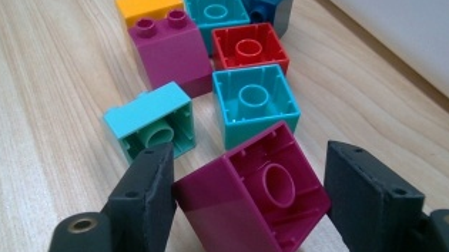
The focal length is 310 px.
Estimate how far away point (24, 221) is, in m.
0.12
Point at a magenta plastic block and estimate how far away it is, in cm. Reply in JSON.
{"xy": [237, 215], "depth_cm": 7.5}
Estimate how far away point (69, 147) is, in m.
0.14
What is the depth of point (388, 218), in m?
0.07
